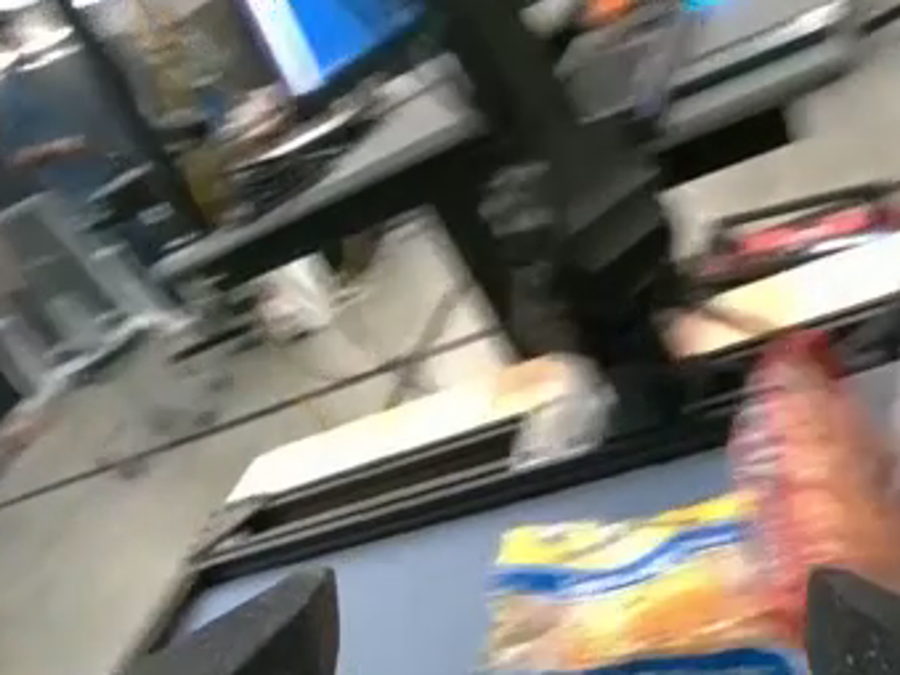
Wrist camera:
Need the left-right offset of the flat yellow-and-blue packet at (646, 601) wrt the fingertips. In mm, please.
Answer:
Maybe 51 mm to the right.
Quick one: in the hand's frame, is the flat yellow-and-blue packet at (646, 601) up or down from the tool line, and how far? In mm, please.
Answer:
Shift 121 mm down.
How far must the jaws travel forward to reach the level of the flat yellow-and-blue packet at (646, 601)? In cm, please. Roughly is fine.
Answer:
Around 21 cm to go.
